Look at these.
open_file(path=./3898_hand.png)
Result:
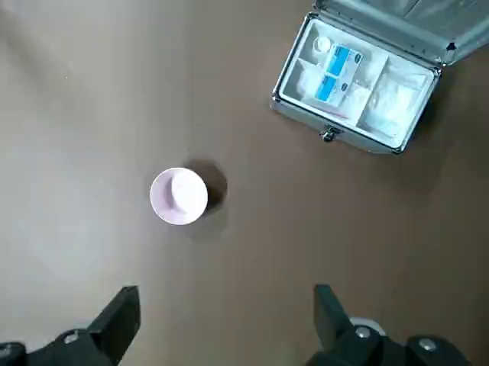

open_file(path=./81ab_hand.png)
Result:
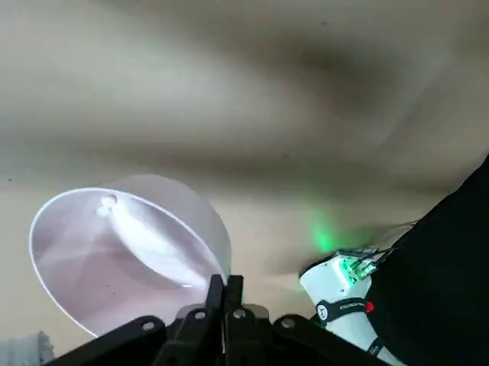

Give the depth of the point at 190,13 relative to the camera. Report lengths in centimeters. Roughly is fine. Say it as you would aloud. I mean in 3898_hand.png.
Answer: sixty centimetres
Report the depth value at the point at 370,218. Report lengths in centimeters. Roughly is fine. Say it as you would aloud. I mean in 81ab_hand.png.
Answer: seventy-two centimetres
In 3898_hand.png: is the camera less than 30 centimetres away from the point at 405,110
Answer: no
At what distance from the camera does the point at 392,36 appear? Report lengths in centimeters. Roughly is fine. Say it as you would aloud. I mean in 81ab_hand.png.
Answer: thirty-nine centimetres
